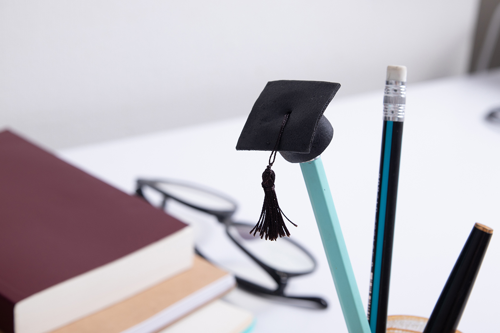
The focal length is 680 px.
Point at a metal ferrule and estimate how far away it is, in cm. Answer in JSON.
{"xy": [394, 100], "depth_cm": 22.9}
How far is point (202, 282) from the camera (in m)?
0.358
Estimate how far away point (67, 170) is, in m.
0.439
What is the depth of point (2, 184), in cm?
41.2
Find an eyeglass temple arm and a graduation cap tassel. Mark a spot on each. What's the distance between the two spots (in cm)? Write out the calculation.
Eyeglass temple arm: pixel (278, 292), depth ≈ 38.5 cm
Graduation cap tassel: pixel (271, 202), depth ≈ 23.5 cm
Gap across the image ≈ 5.9 cm
Depth gap = 38.5 - 23.5 = 15.0 cm
Distance = √(gap across the image² + depth gap²) = √(5.9² + 15.0²) = 16.1 cm
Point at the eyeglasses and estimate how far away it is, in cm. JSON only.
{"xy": [221, 248], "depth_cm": 44.8}
